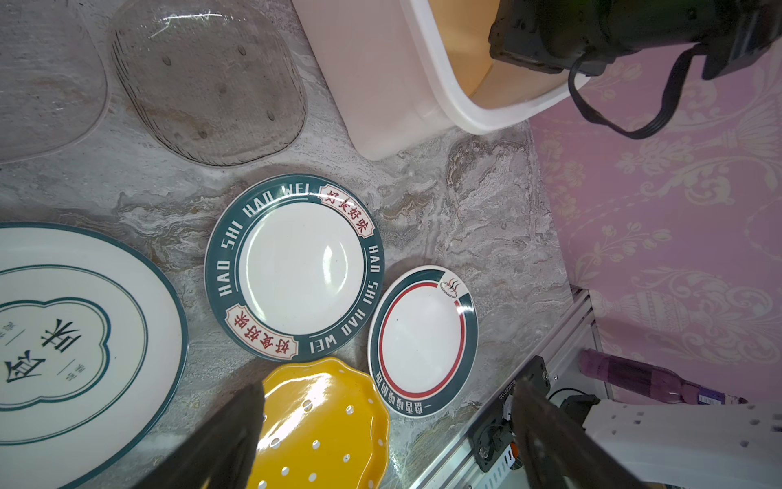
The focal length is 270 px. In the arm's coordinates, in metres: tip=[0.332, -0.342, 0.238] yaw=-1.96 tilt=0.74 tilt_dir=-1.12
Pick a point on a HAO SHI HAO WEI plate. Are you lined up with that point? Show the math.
HAO SHI HAO WEI plate: at (294, 267)
Spot straight below the gripper: (277, 305)
Error right in the image ≈ 0.017 m
Error up in the image ≈ 0.036 m
Image right, in the arm's axes = (cos(yaw), sin(yaw)) = (cos(-1.96), sin(-1.96)) = (-0.379, -0.925)
Image up, in the arm's axes = (-sin(yaw), cos(yaw)) = (0.925, -0.379)
Move = error right * image right + error up * image up = 0.017 * (-0.379, -0.925) + 0.036 * (0.925, -0.379) = (0.027, -0.029) m
Goal = tip + move = (0.332, -0.342) + (0.027, -0.029) = (0.359, -0.371) m
Distance to move = sqrt(0.027^2 + (-0.029)^2) = 0.040 m
Lined up (within 0.02 m)? 0.040 >= 0.02, so no
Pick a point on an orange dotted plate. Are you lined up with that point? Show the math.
Orange dotted plate: at (324, 435)
Spot straight below the gripper: (277, 305)
Error right in the image ≈ 0.050 m
Error up in the image ≈ -0.136 m
Image right, in the arm's axes = (cos(yaw), sin(yaw)) = (cos(-1.96), sin(-1.96)) = (-0.379, -0.925)
Image up, in the arm's axes = (-sin(yaw), cos(yaw)) = (0.925, -0.379)
Move = error right * image right + error up * image up = 0.050 * (-0.379, -0.925) + (-0.136) * (0.925, -0.379) = (-0.145, 0.005) m
Goal = tip + move = (0.332, -0.342) + (-0.145, 0.005) = (0.187, -0.337) m
Distance to move = sqrt((-0.145)^2 + 0.005^2) = 0.145 m
Lined up (within 0.02 m)? 0.145 >= 0.02, so no
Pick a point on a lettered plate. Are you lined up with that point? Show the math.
Lettered plate: at (422, 349)
Spot straight below the gripper: (277, 305)
Error right in the image ≈ 0.187 m
Error up in the image ≈ -0.071 m
Image right, in the arm's axes = (cos(yaw), sin(yaw)) = (cos(-1.96), sin(-1.96)) = (-0.379, -0.925)
Image up, in the arm's axes = (-sin(yaw), cos(yaw)) = (0.925, -0.379)
Move = error right * image right + error up * image up = 0.187 * (-0.379, -0.925) + (-0.071) * (0.925, -0.379) = (-0.137, -0.146) m
Goal = tip + move = (0.332, -0.342) + (-0.137, -0.146) = (0.195, -0.488) m
Distance to move = sqrt((-0.137)^2 + (-0.146)^2) = 0.200 m
Lined up (within 0.02 m)? 0.200 >= 0.02, so no
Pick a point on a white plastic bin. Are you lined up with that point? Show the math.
White plastic bin: at (376, 43)
Spot straight below the gripper: (277, 305)
Error right in the image ≈ 0.048 m
Error up in the image ≈ 0.200 m
Image right, in the arm's axes = (cos(yaw), sin(yaw)) = (cos(-1.96), sin(-1.96)) = (-0.379, -0.925)
Image up, in the arm's axes = (-sin(yaw), cos(yaw)) = (0.925, -0.379)
Move = error right * image right + error up * image up = 0.048 * (-0.379, -0.925) + 0.200 * (0.925, -0.379) = (0.167, -0.120) m
Goal = tip + move = (0.332, -0.342) + (0.167, -0.120) = (0.499, -0.462) m
Distance to move = sqrt(0.167^2 + (-0.120)^2) = 0.206 m
Lined up (within 0.02 m)? 0.206 >= 0.02, so no
